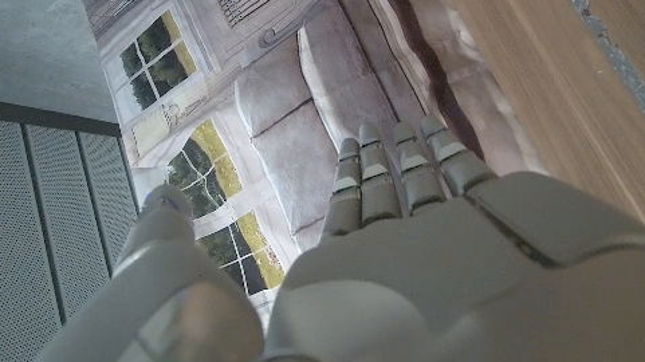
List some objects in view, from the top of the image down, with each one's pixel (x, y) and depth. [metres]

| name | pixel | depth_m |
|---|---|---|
| grey perforated panel | [114, 204] | 1.409 |
| grey perforated panel | [78, 255] | 1.208 |

